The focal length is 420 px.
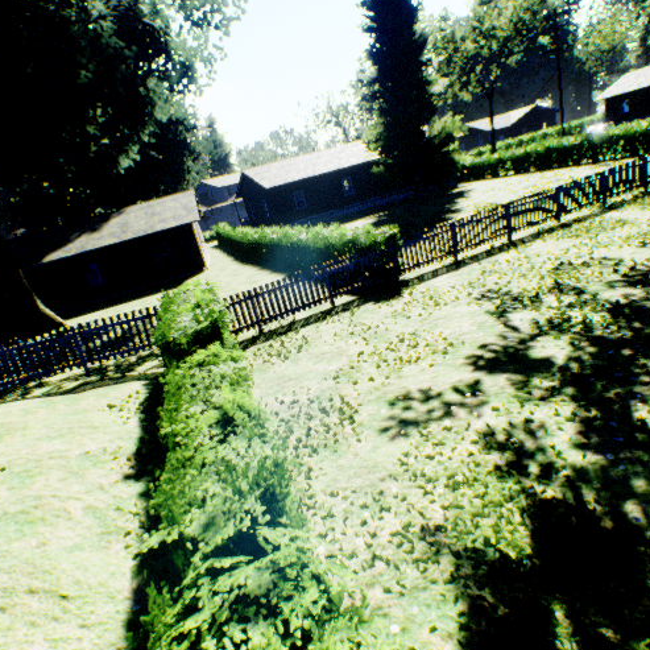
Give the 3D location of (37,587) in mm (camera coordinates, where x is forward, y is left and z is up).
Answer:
(4170, 2969, -2705)

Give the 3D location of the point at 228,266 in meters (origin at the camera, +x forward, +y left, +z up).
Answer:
(29.00, 6.79, 4.04)

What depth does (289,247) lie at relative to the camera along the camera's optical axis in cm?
2222

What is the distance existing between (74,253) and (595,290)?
28.2 meters

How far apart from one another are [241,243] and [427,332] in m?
24.0

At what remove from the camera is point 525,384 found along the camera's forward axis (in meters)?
7.04

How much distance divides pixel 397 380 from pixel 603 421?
3.25 m

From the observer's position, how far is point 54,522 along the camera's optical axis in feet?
16.6

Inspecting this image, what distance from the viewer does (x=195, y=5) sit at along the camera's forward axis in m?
20.3

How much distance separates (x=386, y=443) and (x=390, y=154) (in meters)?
36.7

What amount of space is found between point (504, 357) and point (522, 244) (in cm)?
887

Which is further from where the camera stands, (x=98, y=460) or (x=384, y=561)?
(x=98, y=460)

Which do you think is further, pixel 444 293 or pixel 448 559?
pixel 444 293

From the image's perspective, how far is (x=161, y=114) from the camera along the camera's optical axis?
2513 cm

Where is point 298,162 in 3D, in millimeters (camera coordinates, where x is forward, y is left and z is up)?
(40918, 2689, 15800)

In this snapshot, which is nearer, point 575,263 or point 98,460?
point 98,460

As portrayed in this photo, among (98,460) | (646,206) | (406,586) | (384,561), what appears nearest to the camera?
(406,586)

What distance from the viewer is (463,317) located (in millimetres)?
10324

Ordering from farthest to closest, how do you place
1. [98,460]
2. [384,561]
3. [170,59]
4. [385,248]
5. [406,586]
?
[170,59]
[385,248]
[98,460]
[384,561]
[406,586]

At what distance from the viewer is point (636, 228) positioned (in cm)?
1380

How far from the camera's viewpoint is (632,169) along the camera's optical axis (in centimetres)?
1827

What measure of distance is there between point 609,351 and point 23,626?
8607 mm

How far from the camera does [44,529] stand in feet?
16.1
